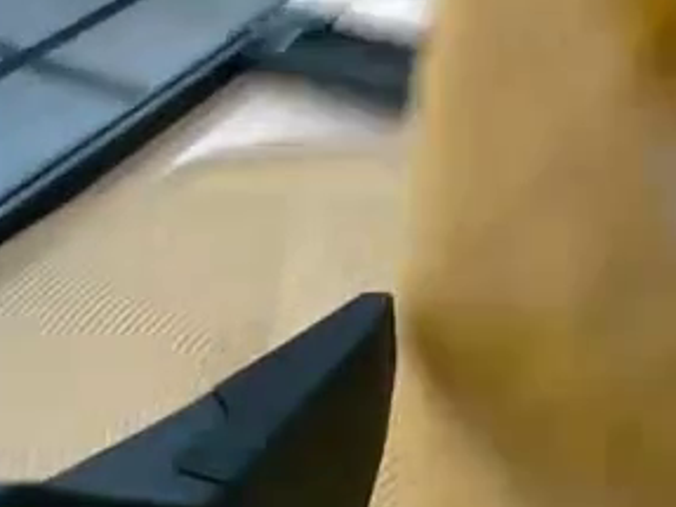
[INFO] the point at (389, 149) z distance from camera: 20.4in
[INFO] d_depth(the point at (180, 3), the point at (594, 331)): 97.8in
[INFO] the point at (158, 71) camera range: 90.0in
[INFO] distance camera to the point at (533, 107): 3.6in
[INFO] farthest of the point at (22, 430) and the point at (580, 168): the point at (22, 430)
[INFO] Euclidean the point at (594, 331)–the point at (180, 3): 105.2in
